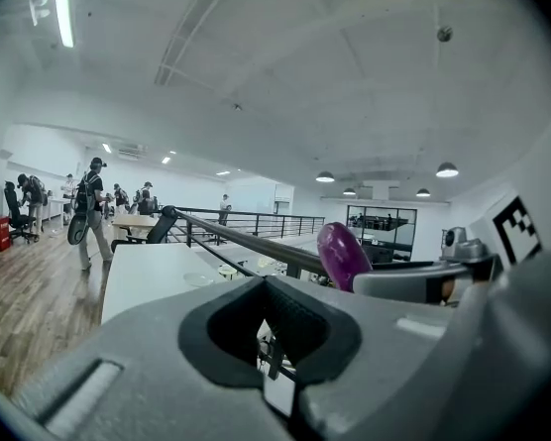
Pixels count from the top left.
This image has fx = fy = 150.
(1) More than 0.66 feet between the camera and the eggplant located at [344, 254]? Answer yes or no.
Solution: no
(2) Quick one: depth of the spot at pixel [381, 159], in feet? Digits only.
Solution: 15.5
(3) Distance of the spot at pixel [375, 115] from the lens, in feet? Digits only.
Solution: 9.2
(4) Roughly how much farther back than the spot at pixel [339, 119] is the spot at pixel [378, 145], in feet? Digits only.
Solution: 2.6
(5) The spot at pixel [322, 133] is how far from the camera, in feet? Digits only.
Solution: 12.4
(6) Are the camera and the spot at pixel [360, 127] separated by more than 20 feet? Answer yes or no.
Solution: no
